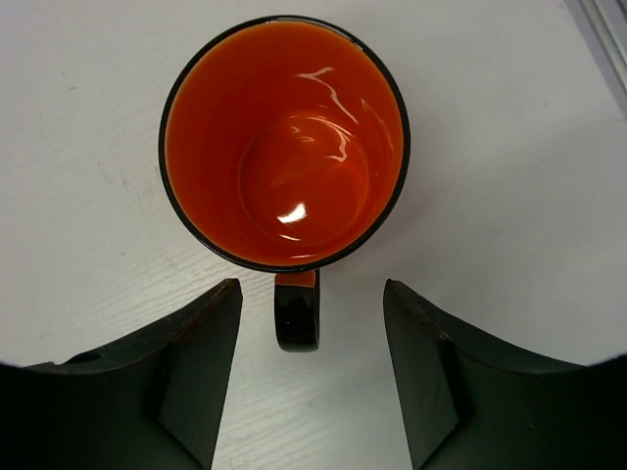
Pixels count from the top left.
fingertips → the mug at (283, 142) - 0.098 m
